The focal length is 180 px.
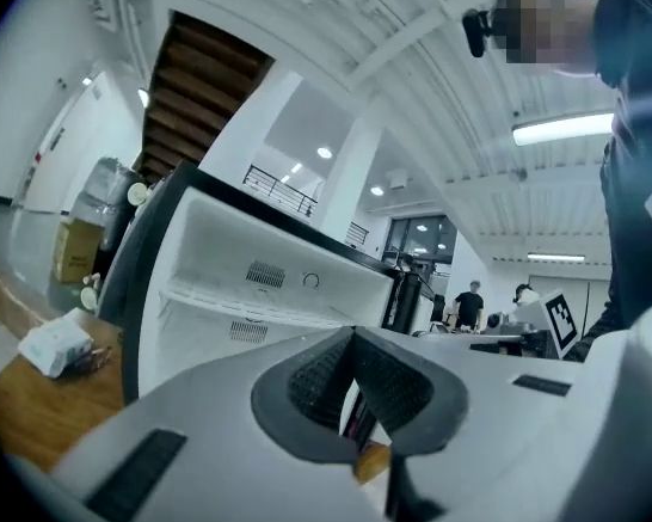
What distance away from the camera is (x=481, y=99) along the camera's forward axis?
2.762 ft

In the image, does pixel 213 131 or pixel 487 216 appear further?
pixel 487 216

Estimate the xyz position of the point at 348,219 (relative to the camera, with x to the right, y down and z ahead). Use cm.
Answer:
(15.7, -30.3, 126.8)

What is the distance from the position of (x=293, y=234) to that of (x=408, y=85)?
6.273 feet

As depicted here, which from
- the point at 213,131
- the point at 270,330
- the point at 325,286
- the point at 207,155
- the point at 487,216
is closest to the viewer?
the point at 270,330

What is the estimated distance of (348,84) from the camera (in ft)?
3.642

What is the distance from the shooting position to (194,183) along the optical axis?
6.41 inches

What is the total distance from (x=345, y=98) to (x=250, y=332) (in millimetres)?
1848

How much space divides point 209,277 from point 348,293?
32.3 centimetres

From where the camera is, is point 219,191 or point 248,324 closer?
point 219,191

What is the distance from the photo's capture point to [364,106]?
1.251m

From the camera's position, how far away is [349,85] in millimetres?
1118

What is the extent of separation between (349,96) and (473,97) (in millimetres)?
1136

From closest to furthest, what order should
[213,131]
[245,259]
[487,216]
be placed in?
[245,259], [213,131], [487,216]

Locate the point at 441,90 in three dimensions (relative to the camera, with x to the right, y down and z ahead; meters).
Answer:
(0.979, -1.496, 0.969)

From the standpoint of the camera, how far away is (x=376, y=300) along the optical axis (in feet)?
1.251

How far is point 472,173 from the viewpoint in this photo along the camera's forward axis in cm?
174.2

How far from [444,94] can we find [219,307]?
208.1cm

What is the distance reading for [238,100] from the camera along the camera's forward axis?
146.8cm

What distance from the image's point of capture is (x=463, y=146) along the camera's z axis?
56.38 inches

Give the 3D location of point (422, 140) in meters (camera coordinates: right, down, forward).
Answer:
(1.106, -1.411, 1.644)

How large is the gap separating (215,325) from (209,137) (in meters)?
2.460

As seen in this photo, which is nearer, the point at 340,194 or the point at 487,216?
the point at 340,194
